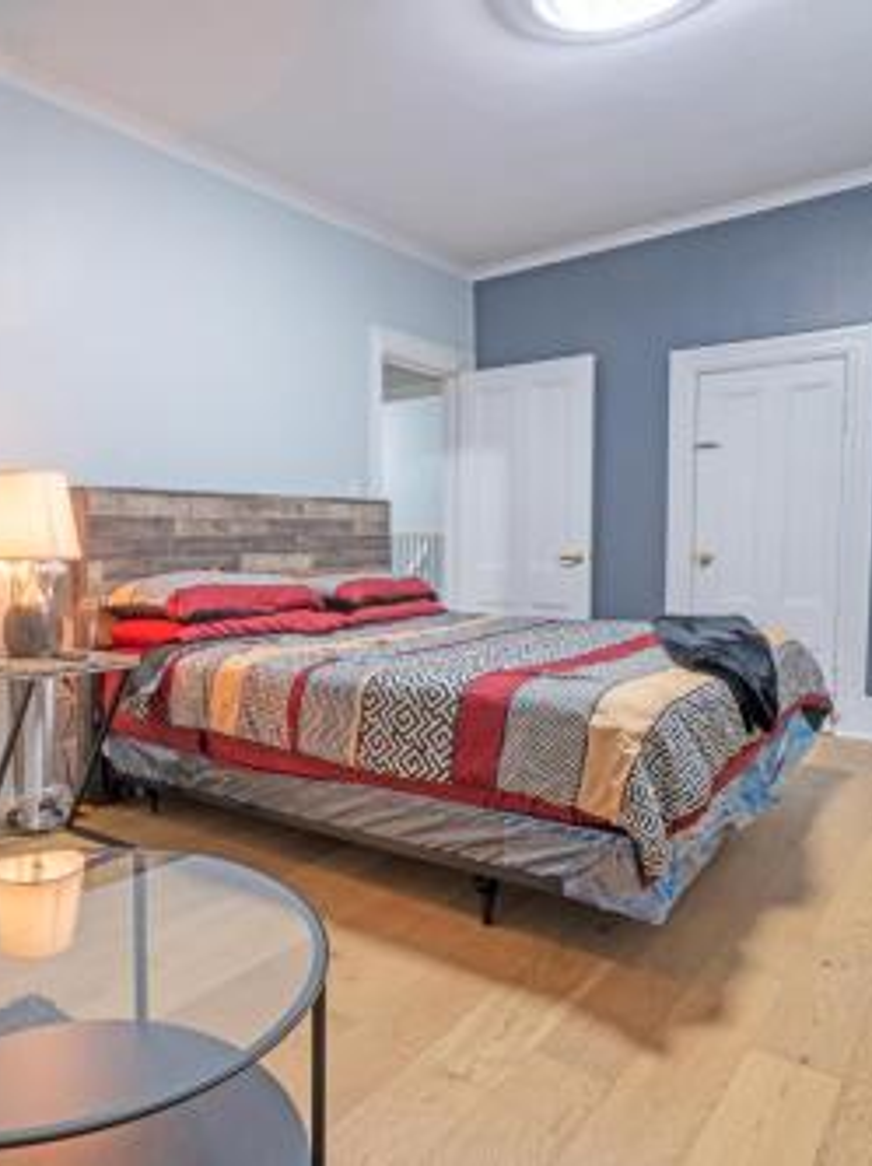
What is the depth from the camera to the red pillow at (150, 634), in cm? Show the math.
Edges: (109, 634), (182, 634)
Real size across the line of sight ≈ 24.7 cm
Apparent size = 182 - 109 = 73 px
Focal length ≈ 830 px
Depth = focal length · real size / apparent size = 830 · 24.7 / 73 = 280.8 cm
